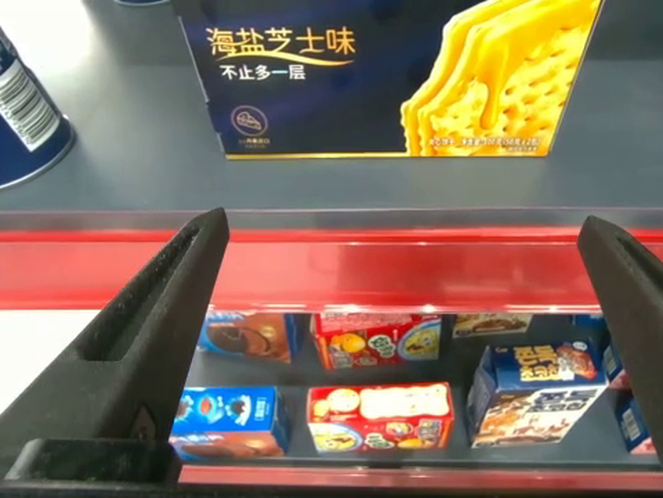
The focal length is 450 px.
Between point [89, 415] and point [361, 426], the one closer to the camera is point [89, 415].
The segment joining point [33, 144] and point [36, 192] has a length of 2.3 cm.
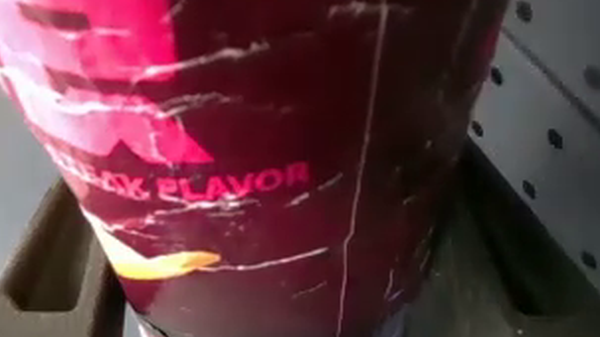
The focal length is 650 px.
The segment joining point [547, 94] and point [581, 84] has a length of 1.3 cm.
